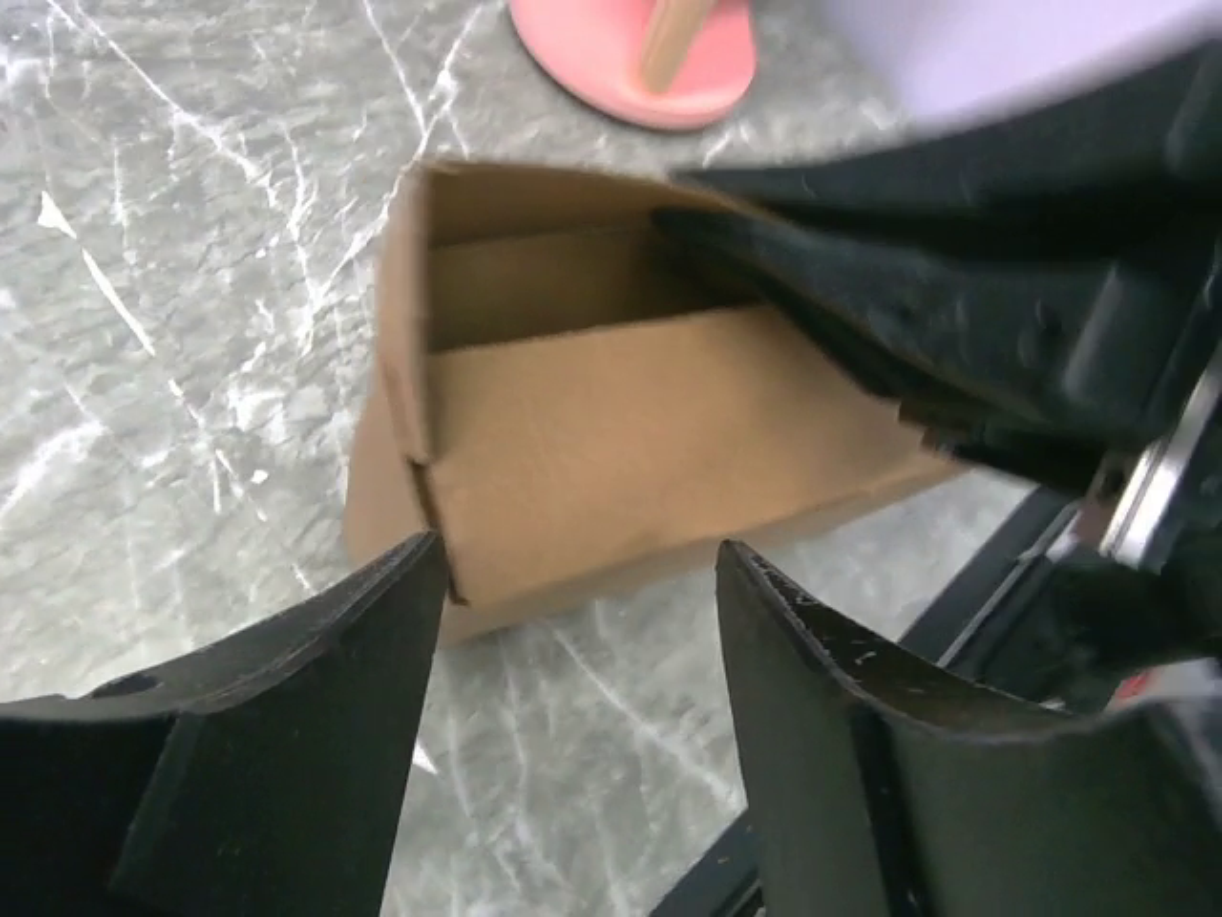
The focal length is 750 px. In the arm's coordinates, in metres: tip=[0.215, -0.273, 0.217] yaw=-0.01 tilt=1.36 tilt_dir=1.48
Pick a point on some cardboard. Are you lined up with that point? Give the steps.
Cardboard: pixel (592, 411)
Spot straight below the gripper: (547, 584)
Error right in the image ≈ 0.008 m
Error up in the image ≈ 0.042 m
Image right, in the arm's axes = (cos(yaw), sin(yaw)) = (cos(-0.01), sin(-0.01)) = (1.000, -0.010)
Image up, in the arm's axes = (-sin(yaw), cos(yaw)) = (0.010, 1.000)
Move = error right × image right + error up × image up = 0.008 × (1.000, -0.010) + 0.042 × (0.010, 1.000) = (0.008, 0.042) m
Target = tip + move = (0.215, -0.273) + (0.008, 0.042) = (0.223, -0.231) m
Distance to move = √(0.008² + 0.042²) = 0.043 m
Lined up (within 0.02 m)? 0.043 ≥ 0.02, so no
